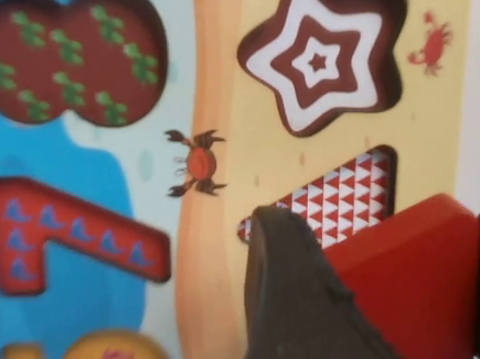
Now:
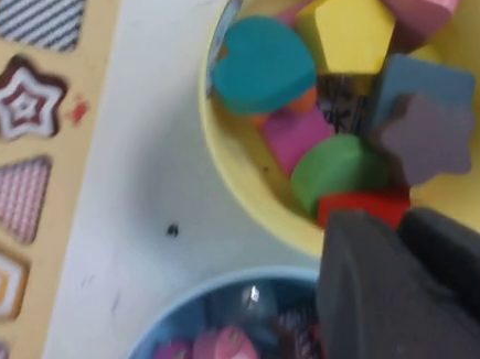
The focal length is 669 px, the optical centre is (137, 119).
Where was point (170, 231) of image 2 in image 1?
out of view
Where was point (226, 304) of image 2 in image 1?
out of view
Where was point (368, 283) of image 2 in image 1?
on the gripper
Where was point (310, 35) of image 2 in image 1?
out of view
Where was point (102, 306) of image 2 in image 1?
out of view
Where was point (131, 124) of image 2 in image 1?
out of view
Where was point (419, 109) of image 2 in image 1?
out of view
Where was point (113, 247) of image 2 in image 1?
out of view
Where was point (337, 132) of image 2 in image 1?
out of view
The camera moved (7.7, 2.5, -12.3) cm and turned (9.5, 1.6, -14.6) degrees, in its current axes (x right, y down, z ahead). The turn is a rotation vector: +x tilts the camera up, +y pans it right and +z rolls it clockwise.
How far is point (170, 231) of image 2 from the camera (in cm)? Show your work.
In image 1: out of view, so can't triangulate
Depth by eye ~ 26.4 cm
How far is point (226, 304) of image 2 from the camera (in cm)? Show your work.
In image 1: out of view, so can't triangulate
Depth by eye ~ 23.5 cm
